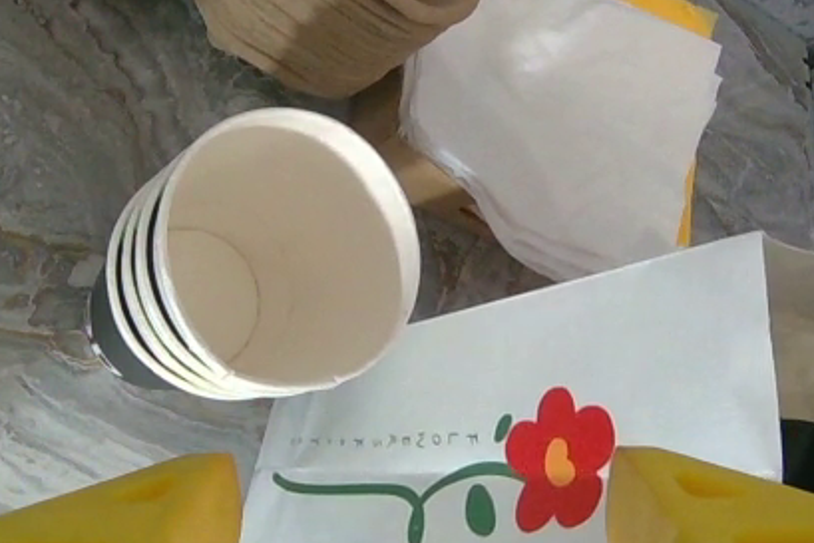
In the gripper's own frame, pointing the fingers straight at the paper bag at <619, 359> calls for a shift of 5.4 cm right and 5.7 cm down.
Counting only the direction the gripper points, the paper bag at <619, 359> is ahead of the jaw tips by 10.2 cm.
